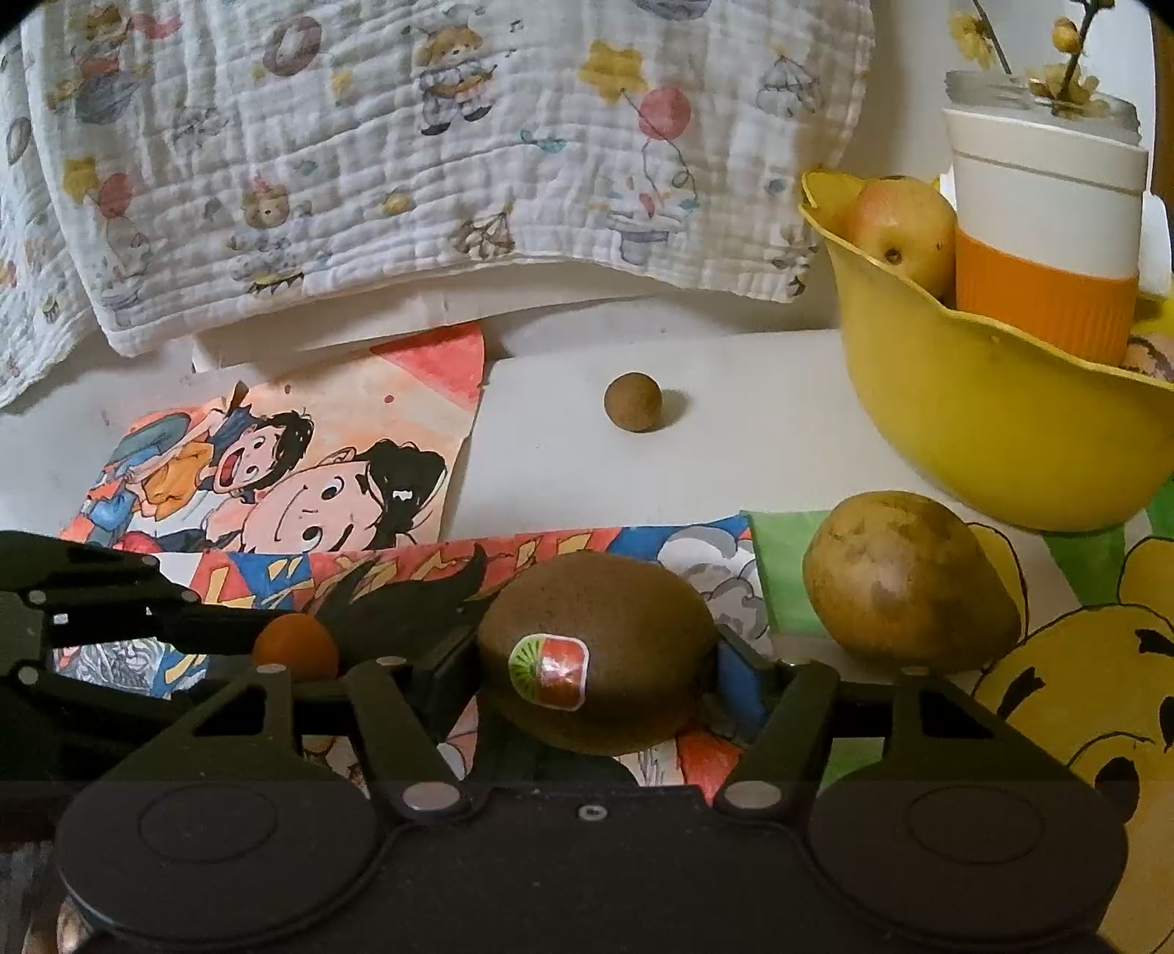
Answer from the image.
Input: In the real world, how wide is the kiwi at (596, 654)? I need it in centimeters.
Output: 5.8 centimeters
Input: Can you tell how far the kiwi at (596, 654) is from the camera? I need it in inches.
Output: 4.6 inches
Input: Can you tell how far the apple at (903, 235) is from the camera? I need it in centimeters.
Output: 17.4 centimeters
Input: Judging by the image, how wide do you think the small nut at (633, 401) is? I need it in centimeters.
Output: 2.8 centimeters
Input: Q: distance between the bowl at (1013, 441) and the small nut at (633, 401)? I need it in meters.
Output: 0.163 meters
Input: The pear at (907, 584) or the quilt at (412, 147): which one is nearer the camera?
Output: the pear
